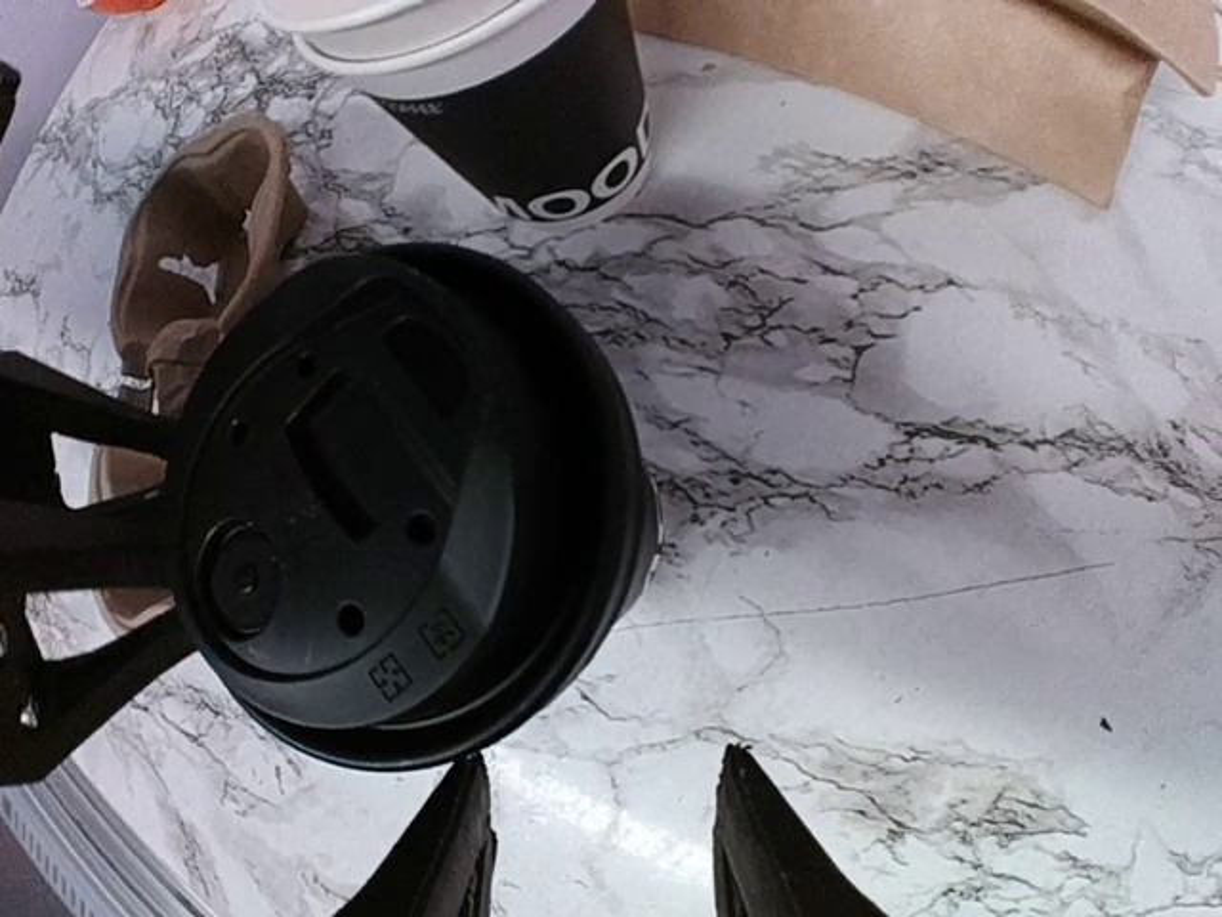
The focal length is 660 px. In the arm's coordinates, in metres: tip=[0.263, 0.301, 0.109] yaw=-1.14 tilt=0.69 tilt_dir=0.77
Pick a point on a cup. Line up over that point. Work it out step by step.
Cup: pixel (524, 90)
Going straight down, the gripper lands at: (687, 686)
Gap right in the picture ≈ -0.020 m
Gap up in the picture ≈ 0.143 m
Picture right, in the arm's axes = (cos(yaw), sin(yaw)) = (cos(-1.14), sin(-1.14)) = (0.418, -0.909)
Picture up, in the arm's axes = (-sin(yaw), cos(yaw)) = (0.909, 0.418)
Move = gap right × picture right + gap up × picture up = -0.020 × (0.418, -0.909) + 0.143 × (0.909, 0.418) = (0.122, 0.078) m
Target = tip + move = (0.263, 0.301) + (0.122, 0.078) = (0.385, 0.379) m
Length of the move = √(0.122² + 0.078²) = 0.145 m
Lined up before the move (within 0.02 m)? 0.145 ≥ 0.02, so no
